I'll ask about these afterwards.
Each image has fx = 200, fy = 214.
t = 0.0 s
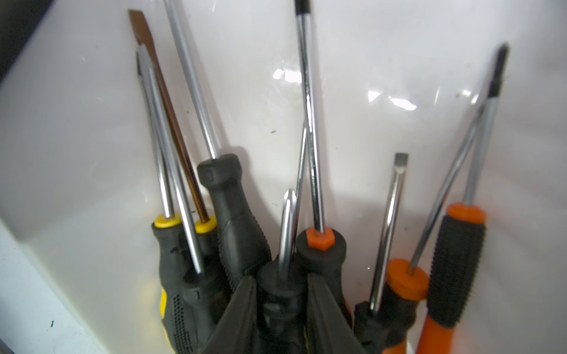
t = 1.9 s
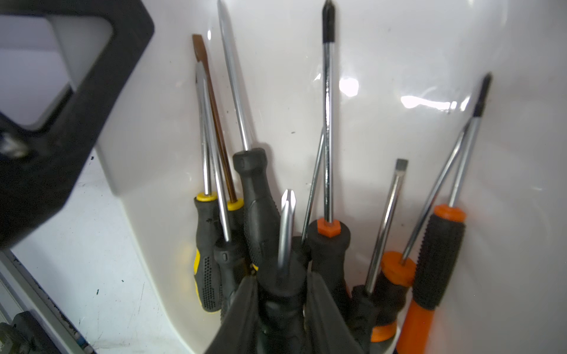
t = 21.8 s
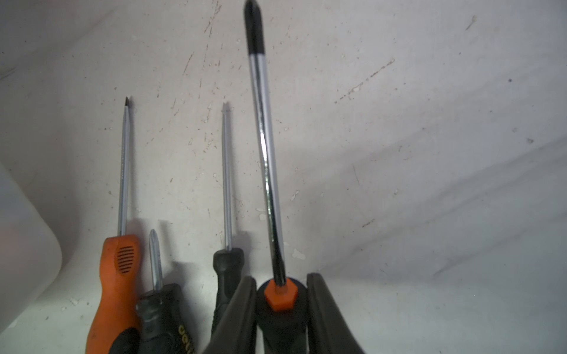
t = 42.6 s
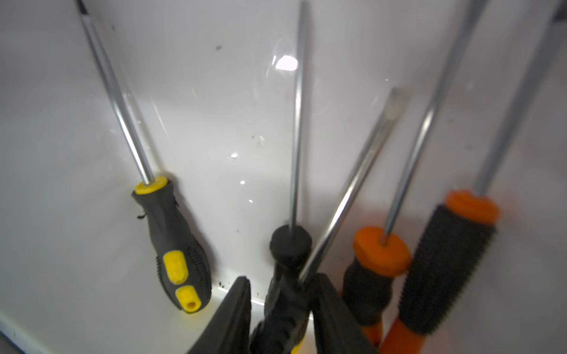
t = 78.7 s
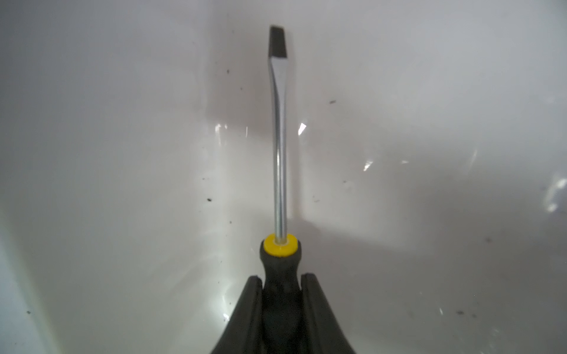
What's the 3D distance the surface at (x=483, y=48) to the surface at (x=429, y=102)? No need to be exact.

about 0.02 m

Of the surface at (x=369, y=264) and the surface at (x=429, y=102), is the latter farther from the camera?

no

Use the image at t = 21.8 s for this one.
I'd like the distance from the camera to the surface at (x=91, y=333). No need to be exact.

about 0.12 m

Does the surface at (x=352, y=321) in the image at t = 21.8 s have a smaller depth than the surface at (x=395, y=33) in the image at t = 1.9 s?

no

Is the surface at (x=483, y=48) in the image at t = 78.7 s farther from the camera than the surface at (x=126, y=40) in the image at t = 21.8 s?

no

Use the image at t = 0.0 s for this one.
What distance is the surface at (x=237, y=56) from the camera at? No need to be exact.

about 0.09 m

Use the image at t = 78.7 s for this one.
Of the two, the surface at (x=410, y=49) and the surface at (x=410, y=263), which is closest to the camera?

the surface at (x=410, y=49)

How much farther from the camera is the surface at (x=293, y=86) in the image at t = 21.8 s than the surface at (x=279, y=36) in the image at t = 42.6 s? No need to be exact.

0.09 m

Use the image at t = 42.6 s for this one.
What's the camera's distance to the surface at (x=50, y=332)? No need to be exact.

about 0.08 m

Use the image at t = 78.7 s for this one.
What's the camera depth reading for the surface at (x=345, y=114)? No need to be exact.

about 0.09 m

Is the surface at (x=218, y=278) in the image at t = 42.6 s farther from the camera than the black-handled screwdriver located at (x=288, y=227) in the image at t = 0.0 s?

yes

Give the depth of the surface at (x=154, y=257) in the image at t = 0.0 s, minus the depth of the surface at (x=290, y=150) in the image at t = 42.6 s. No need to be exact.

0.04 m

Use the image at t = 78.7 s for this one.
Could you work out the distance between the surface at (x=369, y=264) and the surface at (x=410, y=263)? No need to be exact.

about 0.02 m

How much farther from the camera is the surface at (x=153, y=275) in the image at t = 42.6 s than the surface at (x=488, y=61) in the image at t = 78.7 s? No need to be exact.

0.04 m

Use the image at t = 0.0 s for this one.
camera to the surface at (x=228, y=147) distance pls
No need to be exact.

about 0.10 m

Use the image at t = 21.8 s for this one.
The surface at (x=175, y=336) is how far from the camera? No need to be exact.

about 0.13 m

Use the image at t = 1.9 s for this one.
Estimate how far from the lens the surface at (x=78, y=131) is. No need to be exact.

about 0.07 m

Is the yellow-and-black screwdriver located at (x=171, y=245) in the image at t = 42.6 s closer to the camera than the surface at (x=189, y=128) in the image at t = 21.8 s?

yes

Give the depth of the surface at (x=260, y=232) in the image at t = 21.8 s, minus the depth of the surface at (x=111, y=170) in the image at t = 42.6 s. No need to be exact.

0.05 m

